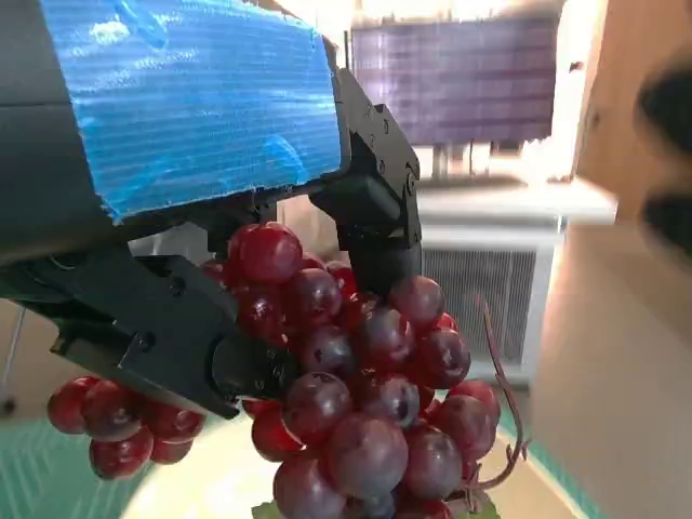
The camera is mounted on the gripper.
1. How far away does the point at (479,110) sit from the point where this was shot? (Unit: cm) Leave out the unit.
112
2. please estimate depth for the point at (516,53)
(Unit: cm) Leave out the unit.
106
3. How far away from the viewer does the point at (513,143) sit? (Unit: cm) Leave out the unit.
113
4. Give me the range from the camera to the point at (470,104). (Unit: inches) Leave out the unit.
44
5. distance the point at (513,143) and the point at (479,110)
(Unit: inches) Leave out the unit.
5
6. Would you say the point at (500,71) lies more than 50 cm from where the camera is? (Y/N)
Y
